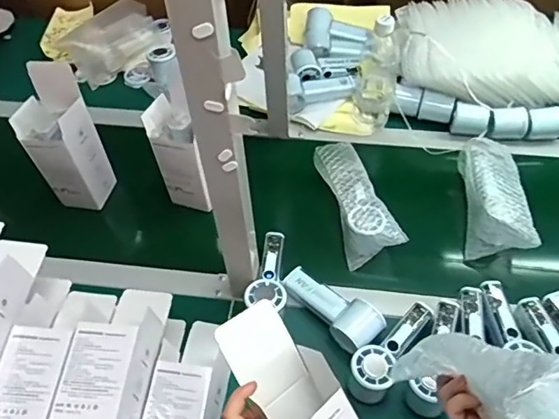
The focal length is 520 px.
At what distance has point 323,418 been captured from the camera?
1.386 feet

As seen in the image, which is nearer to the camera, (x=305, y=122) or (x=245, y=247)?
(x=245, y=247)

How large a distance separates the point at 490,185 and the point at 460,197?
13.3 cm

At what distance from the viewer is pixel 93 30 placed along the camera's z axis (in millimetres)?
1110

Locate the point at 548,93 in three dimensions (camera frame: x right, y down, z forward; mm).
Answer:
(463, -199, 888)

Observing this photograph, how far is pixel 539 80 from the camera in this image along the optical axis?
2.884 feet

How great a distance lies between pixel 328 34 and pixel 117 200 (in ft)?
1.837

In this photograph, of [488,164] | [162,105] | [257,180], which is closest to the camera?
[162,105]

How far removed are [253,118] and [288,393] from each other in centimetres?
61.0

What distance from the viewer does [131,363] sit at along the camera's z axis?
1.932ft

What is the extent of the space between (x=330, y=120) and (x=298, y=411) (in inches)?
24.42

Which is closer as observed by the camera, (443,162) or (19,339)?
(19,339)

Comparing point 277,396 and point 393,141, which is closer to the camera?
point 277,396

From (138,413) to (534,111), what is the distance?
78.9 centimetres

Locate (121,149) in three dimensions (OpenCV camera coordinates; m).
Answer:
(-0.313, -0.119, 1.021)

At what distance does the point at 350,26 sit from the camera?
107.4cm

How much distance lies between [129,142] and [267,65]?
0.333 m

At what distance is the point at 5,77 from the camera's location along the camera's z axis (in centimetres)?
123.9

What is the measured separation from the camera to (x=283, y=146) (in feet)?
3.215

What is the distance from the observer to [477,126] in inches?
36.38

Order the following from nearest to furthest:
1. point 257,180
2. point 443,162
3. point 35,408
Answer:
point 35,408 → point 443,162 → point 257,180

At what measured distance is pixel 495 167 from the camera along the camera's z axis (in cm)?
82.9

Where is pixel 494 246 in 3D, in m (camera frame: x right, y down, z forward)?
(0.323, 0.055, 0.776)
